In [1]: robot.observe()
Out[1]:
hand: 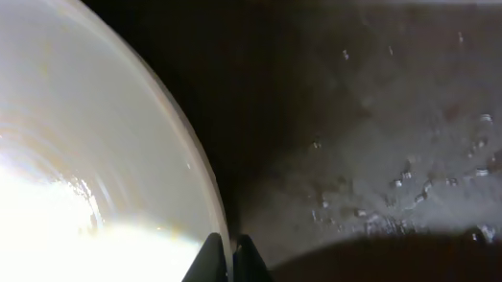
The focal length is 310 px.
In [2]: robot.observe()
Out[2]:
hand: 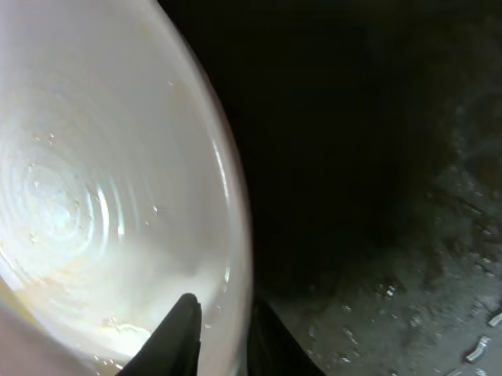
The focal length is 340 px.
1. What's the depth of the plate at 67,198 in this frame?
Approx. 11.7 cm.
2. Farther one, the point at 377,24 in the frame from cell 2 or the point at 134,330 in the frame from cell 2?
The point at 134,330 in the frame from cell 2.
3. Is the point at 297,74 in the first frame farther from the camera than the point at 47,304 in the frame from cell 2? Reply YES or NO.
NO.
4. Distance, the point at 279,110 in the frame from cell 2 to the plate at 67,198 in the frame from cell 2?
Approx. 8.3 cm.
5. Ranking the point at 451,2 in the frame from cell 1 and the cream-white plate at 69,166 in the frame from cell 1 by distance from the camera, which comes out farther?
The cream-white plate at 69,166 in the frame from cell 1.
